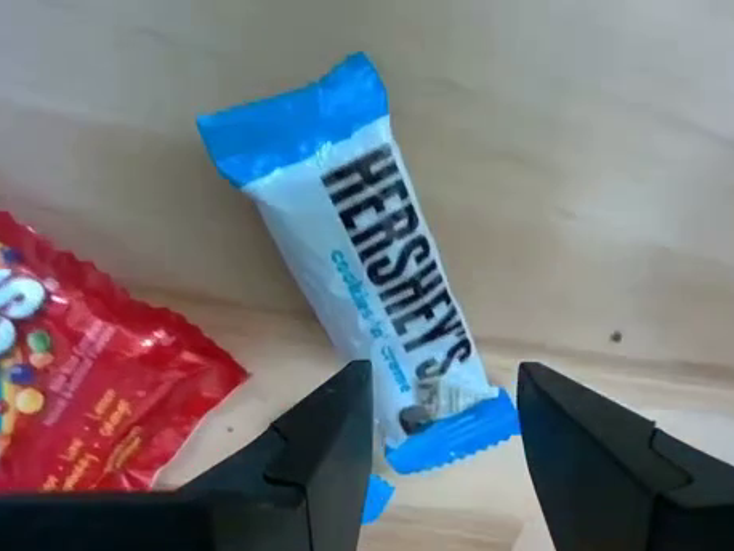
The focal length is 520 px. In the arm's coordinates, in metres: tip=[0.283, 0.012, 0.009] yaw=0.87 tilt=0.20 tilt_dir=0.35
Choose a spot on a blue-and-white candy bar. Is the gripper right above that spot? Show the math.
Blue-and-white candy bar: pixel (362, 274)
Going straight down, the gripper lands at: (441, 368)
Offset right in the image ≈ -0.016 m
Offset up in the image ≈ 0.024 m
Image right, in the arm's axes = (cos(yaw), sin(yaw)) = (cos(0.87), sin(0.87)) = (0.645, 0.764)
Image up, in the arm's axes = (-sin(yaw), cos(yaw)) = (-0.764, 0.645)
Move = offset right · image right + offset up · image up = -0.016 · (0.645, 0.764) + 0.024 · (-0.764, 0.645) = (-0.029, 0.003) m
New position = tip + move = (0.283, 0.012) + (-0.029, 0.003) = (0.254, 0.015) m
Distance to move = √((-0.029)² + 0.003²) = 0.029 m
Lined up (within 0.02 m)? 0.029 ≥ 0.02, so no
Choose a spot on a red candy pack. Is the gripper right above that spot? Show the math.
Red candy pack: pixel (13, 369)
Going straight down, the gripper lands at: (441, 368)
Offset right in the image ≈ -0.086 m
Offset up in the image ≈ 0.007 m
Image right, in the arm's axes = (cos(yaw), sin(yaw)) = (cos(0.87), sin(0.87)) = (0.645, 0.764)
Image up, in the arm's axes = (-sin(yaw), cos(yaw)) = (-0.764, 0.645)
Move = offset right · image right + offset up · image up = -0.086 · (0.645, 0.764) + 0.007 · (-0.764, 0.645) = (-0.061, -0.061) m
New position = tip + move = (0.283, 0.012) + (-0.061, -0.061) = (0.222, -0.049) m
Distance to move = √((-0.061)² + (-0.061)²) = 0.086 m
Lined up (within 0.02 m)? 0.086 ≥ 0.02, so no
